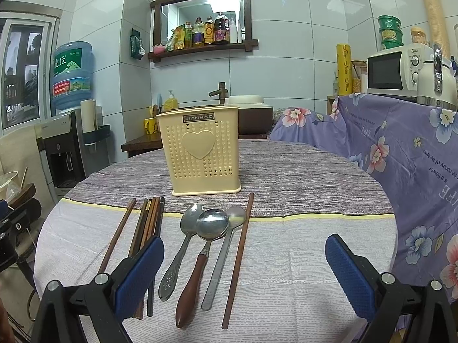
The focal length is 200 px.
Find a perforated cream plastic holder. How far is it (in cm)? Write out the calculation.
Pixel: (199, 138)
Edge pixels: (164, 152), (238, 149)
Apparent size = √((238 − 164)² + (152 − 149)²) = 74 px
True size ≈ 13.2 cm
Depth = focal length × true size / apparent size = 200 × 13.2 / 74 = 35.7 cm
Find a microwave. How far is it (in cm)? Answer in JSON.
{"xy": [393, 69], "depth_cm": 63.6}
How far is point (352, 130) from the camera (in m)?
0.97
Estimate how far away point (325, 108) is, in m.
1.32
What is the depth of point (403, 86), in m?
0.60
